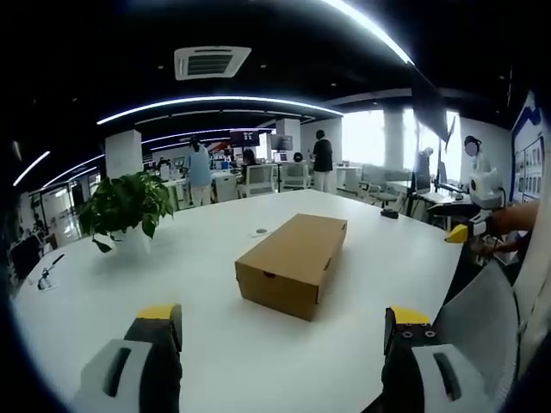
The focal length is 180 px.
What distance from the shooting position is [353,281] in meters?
0.384

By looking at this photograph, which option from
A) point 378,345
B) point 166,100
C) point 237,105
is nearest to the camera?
point 378,345

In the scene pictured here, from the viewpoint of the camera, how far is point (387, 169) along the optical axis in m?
3.609

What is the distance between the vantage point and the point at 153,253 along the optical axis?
51.2 cm

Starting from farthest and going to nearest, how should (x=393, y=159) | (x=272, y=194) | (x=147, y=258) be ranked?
(x=393, y=159) > (x=272, y=194) > (x=147, y=258)

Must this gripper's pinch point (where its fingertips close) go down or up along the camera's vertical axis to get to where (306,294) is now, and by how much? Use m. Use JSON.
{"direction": "down", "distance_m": 0.058}

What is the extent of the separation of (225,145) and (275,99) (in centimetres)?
277.0

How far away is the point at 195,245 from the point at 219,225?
7.17 inches

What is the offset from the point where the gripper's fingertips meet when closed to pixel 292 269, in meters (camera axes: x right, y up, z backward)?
(0.016, -0.023, -0.167)

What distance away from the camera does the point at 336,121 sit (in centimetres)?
483.3

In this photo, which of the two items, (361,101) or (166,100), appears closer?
(166,100)

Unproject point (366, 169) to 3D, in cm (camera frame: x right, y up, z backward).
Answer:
(204.8, 136.4, -405.1)

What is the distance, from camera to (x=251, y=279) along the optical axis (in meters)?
0.309

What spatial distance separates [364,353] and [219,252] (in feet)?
1.538

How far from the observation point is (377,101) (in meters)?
3.467

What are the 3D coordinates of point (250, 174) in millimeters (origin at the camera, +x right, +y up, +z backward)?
(-515, 765, -2651)

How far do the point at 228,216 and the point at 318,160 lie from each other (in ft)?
9.971

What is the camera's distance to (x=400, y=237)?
581mm

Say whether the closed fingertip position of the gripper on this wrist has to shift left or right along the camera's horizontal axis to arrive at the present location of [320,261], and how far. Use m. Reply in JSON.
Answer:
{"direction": "right", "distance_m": 0.067}

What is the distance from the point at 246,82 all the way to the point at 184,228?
360.5cm

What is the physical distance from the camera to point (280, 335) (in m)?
0.264

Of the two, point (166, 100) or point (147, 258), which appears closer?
point (147, 258)

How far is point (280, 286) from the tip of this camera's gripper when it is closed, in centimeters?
16.8

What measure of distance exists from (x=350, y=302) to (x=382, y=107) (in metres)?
5.081

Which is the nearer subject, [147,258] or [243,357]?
[243,357]

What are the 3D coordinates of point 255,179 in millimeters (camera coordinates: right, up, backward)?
(-446, 701, -2732)

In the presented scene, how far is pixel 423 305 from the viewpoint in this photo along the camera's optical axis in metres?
0.273
